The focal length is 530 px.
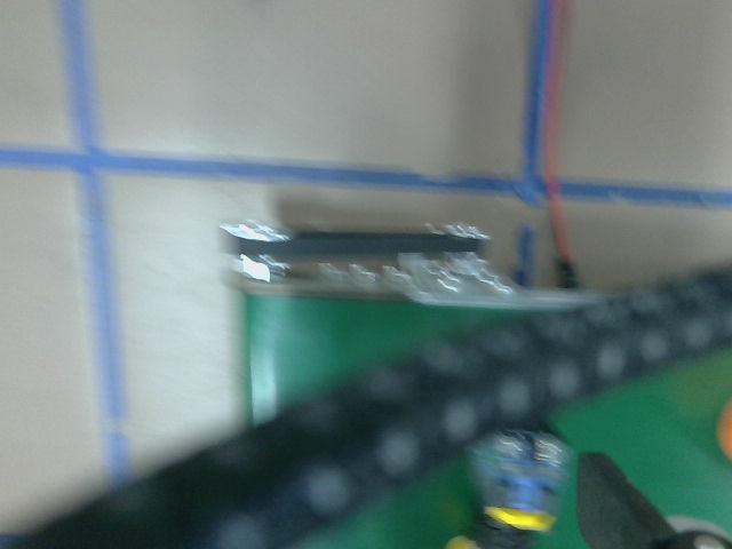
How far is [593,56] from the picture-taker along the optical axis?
0.289 m

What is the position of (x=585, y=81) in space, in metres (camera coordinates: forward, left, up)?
(0.292, -0.119, 0.107)

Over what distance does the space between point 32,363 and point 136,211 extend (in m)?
0.123

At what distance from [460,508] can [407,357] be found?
139 millimetres

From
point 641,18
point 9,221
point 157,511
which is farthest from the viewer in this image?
point 9,221

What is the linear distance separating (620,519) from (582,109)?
0.238 metres

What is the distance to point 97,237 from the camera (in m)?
0.316

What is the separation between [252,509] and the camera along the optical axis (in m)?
0.144

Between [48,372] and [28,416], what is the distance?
0.119 ft

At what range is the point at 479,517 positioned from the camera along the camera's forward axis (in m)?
0.284

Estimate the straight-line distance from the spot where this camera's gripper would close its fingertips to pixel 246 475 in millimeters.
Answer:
48

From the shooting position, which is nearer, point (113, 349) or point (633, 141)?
point (633, 141)

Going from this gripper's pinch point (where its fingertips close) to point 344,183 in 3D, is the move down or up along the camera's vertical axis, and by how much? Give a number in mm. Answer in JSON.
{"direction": "up", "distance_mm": 111}

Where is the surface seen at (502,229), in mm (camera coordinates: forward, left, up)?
(310, -78, 28)

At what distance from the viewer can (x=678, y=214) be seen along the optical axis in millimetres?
307

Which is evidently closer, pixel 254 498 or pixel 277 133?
pixel 254 498

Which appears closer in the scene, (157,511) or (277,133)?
(157,511)

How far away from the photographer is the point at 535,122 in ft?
0.974

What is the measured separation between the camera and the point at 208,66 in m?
0.293

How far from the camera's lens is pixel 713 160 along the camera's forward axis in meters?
0.300

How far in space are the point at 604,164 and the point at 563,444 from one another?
0.514 ft

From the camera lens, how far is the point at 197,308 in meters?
0.325

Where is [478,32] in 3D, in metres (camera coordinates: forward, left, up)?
(0.286, -0.059, 0.132)

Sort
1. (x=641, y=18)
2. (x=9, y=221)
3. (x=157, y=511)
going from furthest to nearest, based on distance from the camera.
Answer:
(x=9, y=221) > (x=641, y=18) > (x=157, y=511)

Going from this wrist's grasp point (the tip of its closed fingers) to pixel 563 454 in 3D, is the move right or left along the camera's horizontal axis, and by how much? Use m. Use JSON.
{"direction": "right", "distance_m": 0.085}

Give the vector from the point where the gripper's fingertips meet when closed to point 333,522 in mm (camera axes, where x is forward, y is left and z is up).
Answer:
(-1, 23, -16)

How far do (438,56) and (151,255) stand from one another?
202 millimetres
